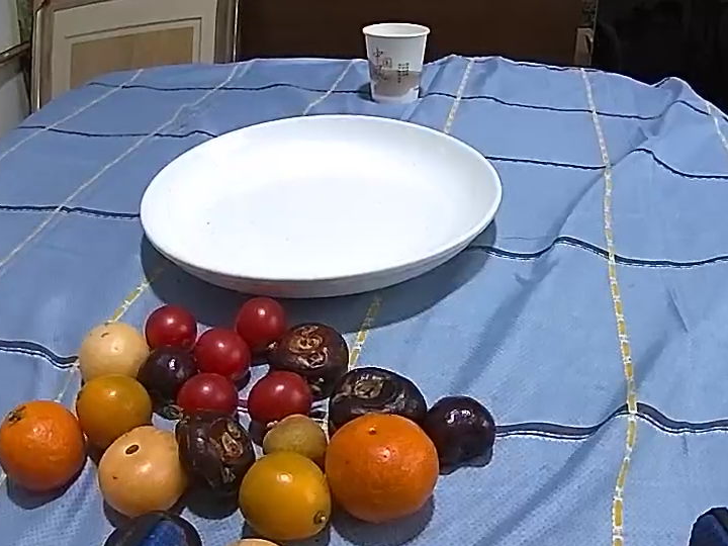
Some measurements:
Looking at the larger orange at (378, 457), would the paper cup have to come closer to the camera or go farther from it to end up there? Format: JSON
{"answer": "closer"}

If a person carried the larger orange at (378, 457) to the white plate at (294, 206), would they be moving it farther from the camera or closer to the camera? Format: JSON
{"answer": "farther"}

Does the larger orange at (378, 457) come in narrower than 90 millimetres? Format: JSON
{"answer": true}

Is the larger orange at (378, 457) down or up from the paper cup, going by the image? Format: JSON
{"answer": "down"}

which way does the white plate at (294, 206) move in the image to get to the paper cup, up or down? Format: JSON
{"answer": "up"}

